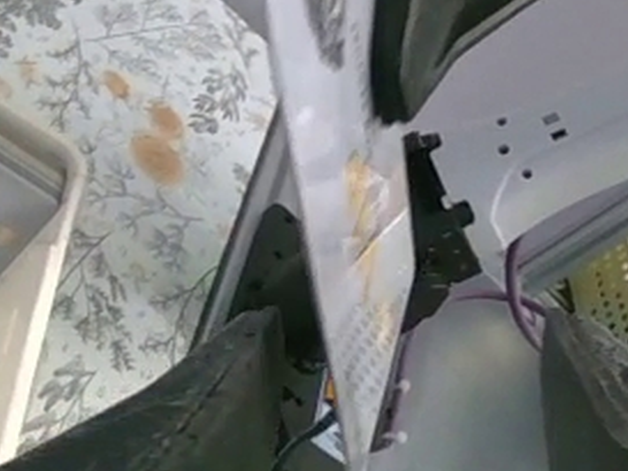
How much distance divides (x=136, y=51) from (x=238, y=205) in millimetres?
124

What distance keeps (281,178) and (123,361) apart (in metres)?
0.24

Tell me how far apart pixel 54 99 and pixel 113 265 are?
0.11 meters

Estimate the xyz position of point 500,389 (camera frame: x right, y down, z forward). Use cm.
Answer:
(15.1, 12.3, 78.5)

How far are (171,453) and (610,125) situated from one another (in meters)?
0.45

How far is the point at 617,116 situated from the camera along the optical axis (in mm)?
499

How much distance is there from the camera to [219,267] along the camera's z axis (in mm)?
611

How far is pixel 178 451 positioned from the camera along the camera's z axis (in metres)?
0.09

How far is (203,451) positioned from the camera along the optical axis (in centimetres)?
9.2

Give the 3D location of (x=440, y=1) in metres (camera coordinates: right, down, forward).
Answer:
(0.022, -0.040, 0.166)

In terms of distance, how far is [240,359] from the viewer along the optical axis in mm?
119

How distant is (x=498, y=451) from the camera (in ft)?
2.39

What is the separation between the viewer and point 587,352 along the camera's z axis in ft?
0.39

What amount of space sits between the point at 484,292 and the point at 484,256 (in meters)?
0.34

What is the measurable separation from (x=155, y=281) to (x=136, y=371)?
65 mm

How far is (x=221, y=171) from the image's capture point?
672 millimetres

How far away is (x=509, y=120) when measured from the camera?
520mm

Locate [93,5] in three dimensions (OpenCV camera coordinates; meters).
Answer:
(-0.143, -0.152, 0.669)
